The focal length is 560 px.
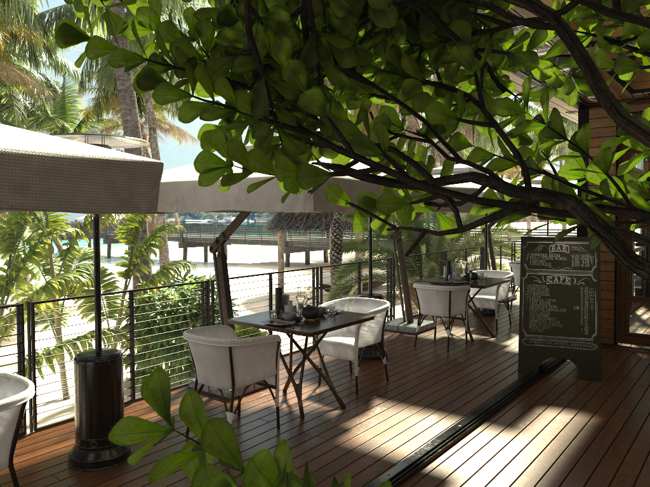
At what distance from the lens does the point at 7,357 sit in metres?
14.6

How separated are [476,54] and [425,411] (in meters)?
4.58

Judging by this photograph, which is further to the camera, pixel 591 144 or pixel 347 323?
pixel 591 144

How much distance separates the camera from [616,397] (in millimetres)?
5010

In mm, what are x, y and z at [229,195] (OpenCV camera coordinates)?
(-610, -237, 3591)

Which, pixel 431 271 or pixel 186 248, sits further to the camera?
pixel 186 248

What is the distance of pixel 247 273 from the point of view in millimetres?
35451

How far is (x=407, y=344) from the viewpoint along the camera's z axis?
7.05 metres

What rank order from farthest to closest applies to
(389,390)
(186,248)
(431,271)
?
1. (186,248)
2. (431,271)
3. (389,390)

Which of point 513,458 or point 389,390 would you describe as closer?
point 513,458

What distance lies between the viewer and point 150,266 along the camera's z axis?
1200cm

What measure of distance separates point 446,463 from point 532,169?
3657 mm

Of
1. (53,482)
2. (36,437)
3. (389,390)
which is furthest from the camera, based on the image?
(389,390)

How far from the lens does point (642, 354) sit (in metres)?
6.50

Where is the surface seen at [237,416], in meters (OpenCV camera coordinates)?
(-0.71, 1.50, 4.56)

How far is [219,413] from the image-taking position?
15.3 feet

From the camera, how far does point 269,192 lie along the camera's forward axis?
11.1ft

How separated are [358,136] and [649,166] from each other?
7.44 meters

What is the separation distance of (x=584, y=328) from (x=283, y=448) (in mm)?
5995

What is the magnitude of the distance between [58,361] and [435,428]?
7200mm

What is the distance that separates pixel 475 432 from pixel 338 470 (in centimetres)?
121

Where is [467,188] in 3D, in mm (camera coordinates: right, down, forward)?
(1236, -389, 4882)

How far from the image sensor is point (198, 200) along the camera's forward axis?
3779 mm
